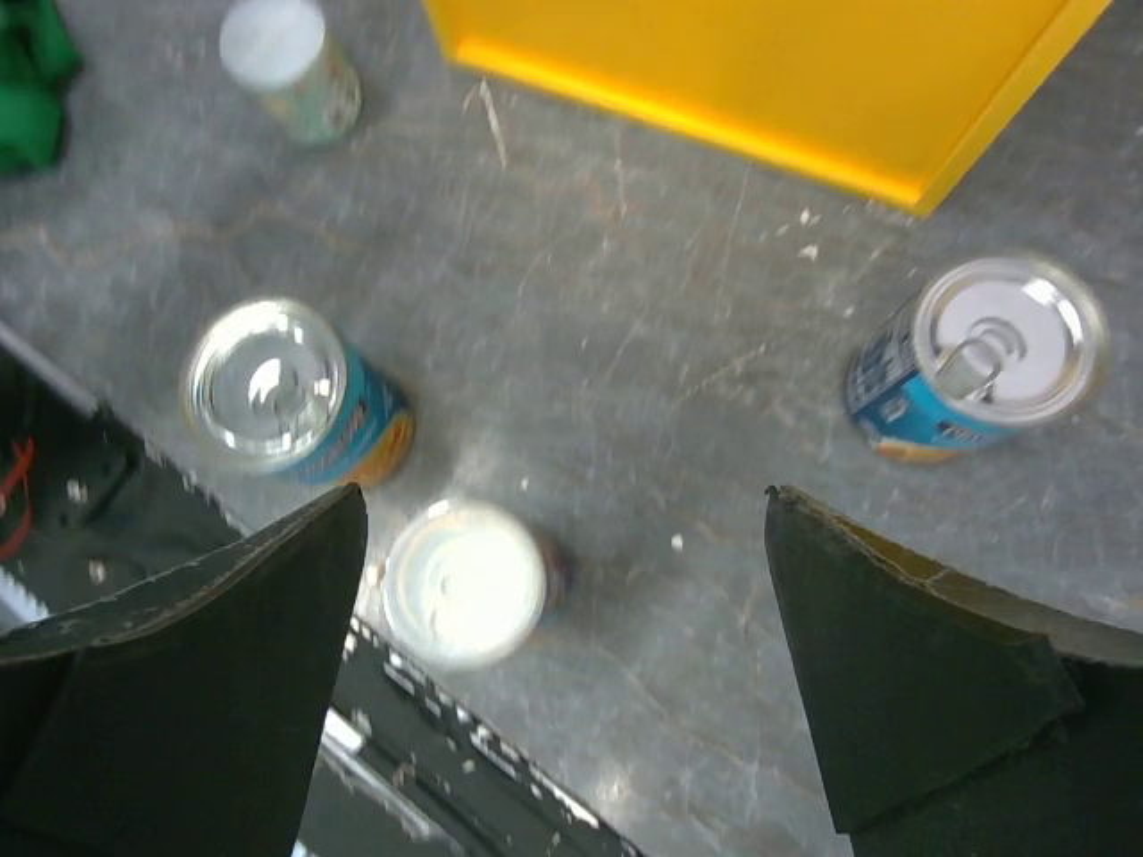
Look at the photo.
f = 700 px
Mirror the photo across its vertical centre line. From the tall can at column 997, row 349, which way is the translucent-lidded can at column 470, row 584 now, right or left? right
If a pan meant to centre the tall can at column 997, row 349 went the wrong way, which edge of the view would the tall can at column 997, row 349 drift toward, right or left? right
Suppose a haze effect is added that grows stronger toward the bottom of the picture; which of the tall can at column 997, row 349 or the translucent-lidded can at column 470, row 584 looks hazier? the translucent-lidded can
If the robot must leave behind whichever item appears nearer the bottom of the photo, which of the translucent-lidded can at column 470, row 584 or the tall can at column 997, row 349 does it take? the tall can
